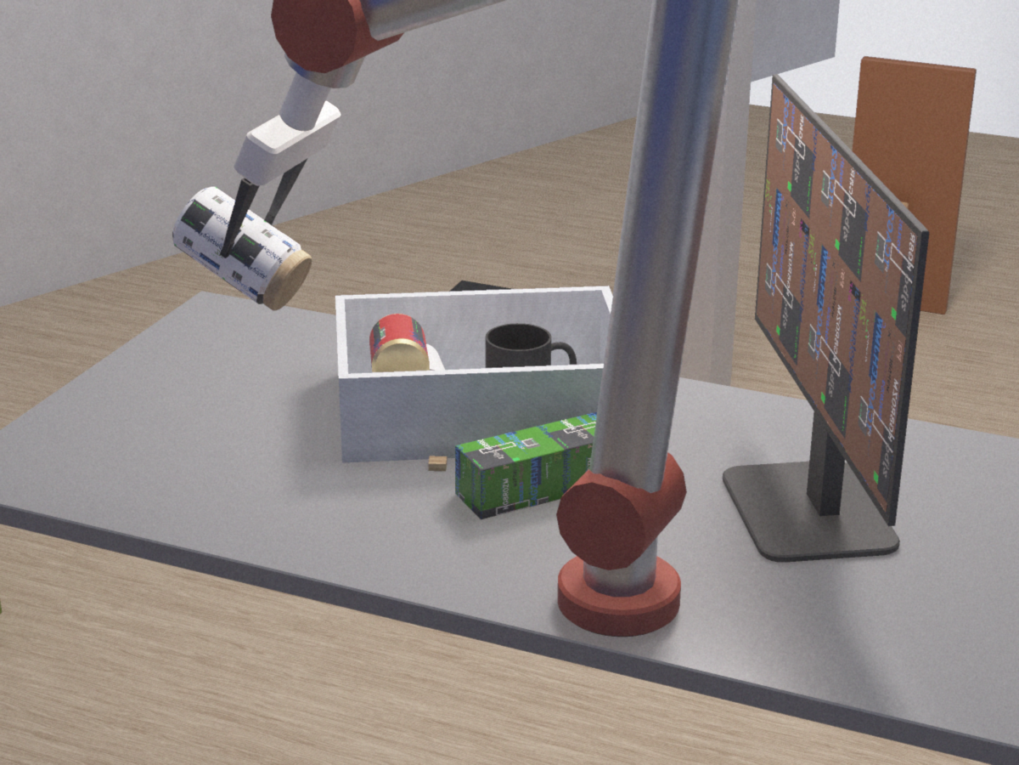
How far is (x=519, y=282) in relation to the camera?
5.23 metres

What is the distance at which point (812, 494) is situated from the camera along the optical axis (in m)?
2.18

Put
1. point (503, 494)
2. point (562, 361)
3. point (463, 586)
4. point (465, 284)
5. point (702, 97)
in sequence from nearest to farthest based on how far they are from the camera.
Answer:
point (702, 97) → point (463, 586) → point (503, 494) → point (562, 361) → point (465, 284)

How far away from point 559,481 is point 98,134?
10.665ft

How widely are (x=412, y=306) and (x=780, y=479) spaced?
575 mm

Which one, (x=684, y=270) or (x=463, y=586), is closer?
(x=684, y=270)

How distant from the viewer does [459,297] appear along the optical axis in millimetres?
2475

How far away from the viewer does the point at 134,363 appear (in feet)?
8.36

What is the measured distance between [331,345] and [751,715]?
124.8 centimetres

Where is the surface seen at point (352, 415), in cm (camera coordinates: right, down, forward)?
(-19.7, 4.1, 226.0)

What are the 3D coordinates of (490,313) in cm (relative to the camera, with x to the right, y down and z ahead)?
(-2.7, -9.6, 249.0)

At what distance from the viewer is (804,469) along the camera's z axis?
225.9 centimetres

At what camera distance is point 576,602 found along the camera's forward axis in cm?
194.4

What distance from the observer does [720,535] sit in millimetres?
2133

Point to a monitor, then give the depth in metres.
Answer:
(833, 342), 2.031 metres

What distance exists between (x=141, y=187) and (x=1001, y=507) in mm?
3559

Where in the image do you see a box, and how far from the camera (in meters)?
(523, 466), 2.160 meters

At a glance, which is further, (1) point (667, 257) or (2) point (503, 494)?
(2) point (503, 494)

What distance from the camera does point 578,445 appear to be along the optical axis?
2188mm
